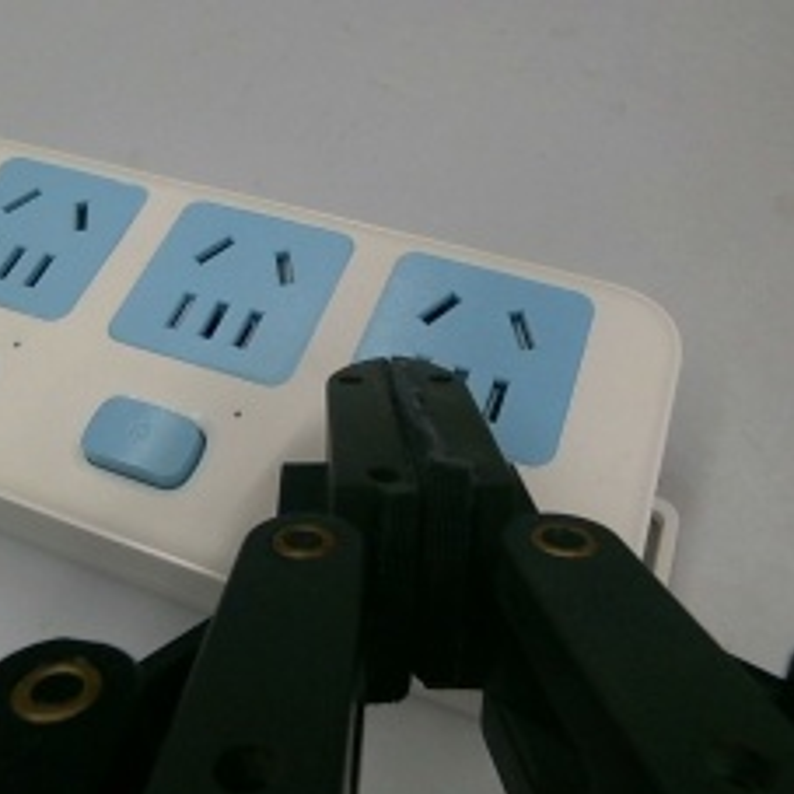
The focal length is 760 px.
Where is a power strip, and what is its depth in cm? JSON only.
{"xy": [43, 330], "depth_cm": 13.1}
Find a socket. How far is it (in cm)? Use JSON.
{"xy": [466, 316], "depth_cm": 12.5}
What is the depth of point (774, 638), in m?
0.123
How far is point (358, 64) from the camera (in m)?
0.203
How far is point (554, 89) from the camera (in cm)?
19.4
